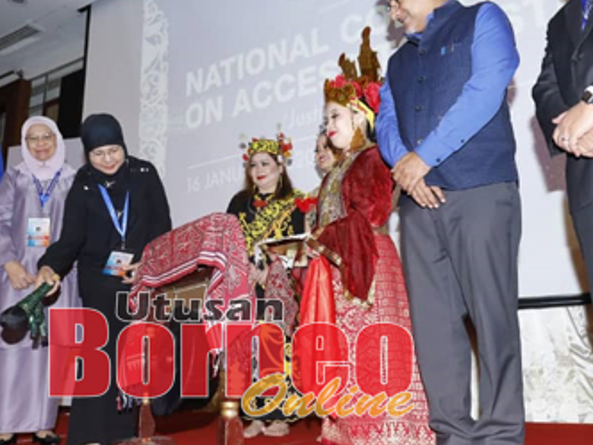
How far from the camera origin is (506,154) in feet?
5.92

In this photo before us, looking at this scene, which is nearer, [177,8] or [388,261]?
[388,261]

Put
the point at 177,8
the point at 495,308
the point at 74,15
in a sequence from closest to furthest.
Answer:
the point at 495,308
the point at 177,8
the point at 74,15

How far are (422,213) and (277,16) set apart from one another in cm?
291

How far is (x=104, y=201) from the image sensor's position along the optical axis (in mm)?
2626

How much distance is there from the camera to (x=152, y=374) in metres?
2.42

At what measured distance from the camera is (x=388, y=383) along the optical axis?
2.09 m

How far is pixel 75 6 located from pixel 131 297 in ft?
14.9

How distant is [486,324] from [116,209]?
5.54 feet

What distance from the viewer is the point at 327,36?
13.1 ft

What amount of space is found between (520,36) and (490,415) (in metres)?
2.40

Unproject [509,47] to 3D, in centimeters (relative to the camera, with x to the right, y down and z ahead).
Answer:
(66, -55, 184)

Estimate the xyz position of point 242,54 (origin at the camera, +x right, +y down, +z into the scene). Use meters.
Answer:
(-0.42, -1.29, 4.48)

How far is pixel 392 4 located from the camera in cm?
201

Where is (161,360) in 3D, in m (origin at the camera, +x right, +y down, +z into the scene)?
(-0.57, 0.58, 2.45)

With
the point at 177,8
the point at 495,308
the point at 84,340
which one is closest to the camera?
the point at 495,308

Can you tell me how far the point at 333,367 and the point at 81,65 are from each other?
545cm

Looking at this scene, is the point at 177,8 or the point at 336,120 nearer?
the point at 336,120

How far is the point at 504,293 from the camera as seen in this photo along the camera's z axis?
5.64 ft

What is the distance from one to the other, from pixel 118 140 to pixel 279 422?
1650 millimetres

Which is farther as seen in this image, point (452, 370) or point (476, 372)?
point (476, 372)

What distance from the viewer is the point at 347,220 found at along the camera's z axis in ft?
7.00

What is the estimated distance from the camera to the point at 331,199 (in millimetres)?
2335
